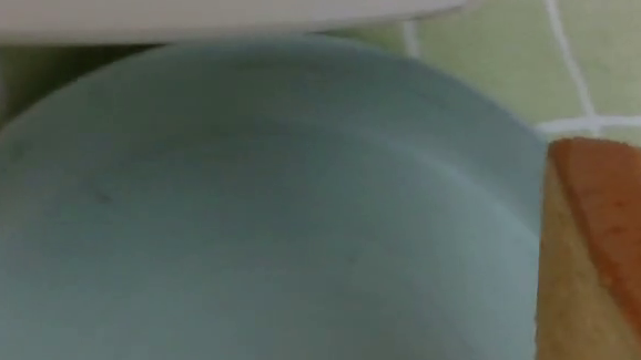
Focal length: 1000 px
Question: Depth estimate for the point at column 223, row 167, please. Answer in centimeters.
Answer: Roughly 21.3 centimeters.

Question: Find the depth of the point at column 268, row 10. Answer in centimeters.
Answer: The depth is 19.4 centimeters.

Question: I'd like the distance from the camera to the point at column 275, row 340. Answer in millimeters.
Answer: It's roughly 209 millimeters from the lens.

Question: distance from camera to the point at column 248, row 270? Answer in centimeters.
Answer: Close to 21.0 centimeters.

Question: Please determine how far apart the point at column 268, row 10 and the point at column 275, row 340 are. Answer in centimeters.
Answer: ~6.8 centimeters

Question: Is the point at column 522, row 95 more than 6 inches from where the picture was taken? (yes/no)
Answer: yes

